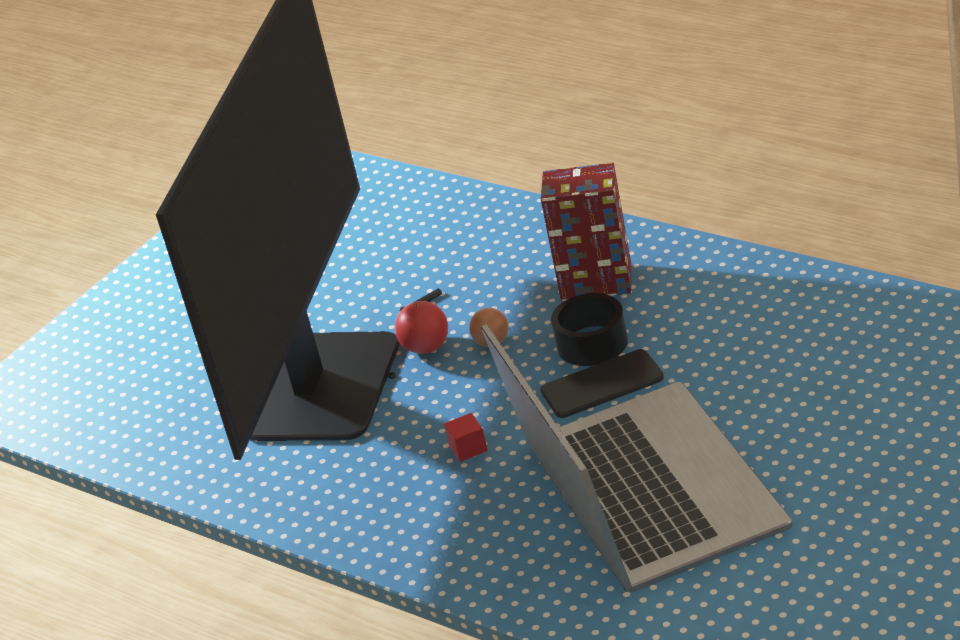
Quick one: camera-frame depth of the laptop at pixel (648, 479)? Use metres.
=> 2.64
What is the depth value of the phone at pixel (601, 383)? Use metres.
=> 2.81
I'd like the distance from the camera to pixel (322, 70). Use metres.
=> 2.94
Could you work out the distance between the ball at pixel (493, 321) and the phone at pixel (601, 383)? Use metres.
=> 0.18
